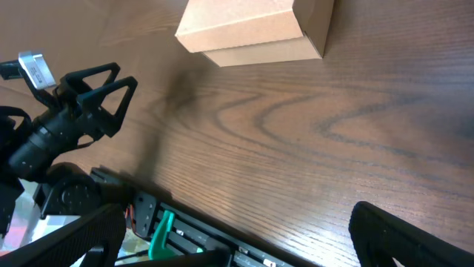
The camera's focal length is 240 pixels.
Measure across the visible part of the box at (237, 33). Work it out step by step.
Actual size: about 21.6 cm
Edge pixels: (176, 33), (326, 33)
Size in the image = 326 - 176 = 150 px
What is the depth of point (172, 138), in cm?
47.5
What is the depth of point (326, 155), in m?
0.291
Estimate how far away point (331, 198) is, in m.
0.275
